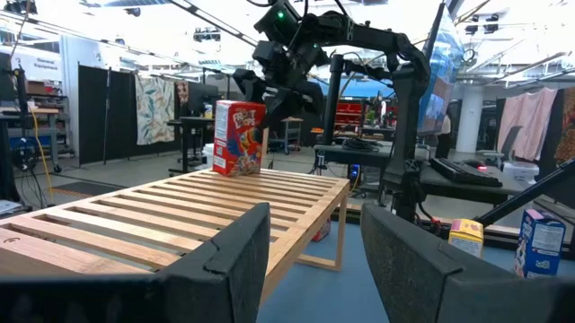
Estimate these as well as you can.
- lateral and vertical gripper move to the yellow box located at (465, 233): Right by 23.6 cm; down by 17.5 cm
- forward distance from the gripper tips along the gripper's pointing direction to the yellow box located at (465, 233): 25.2 cm
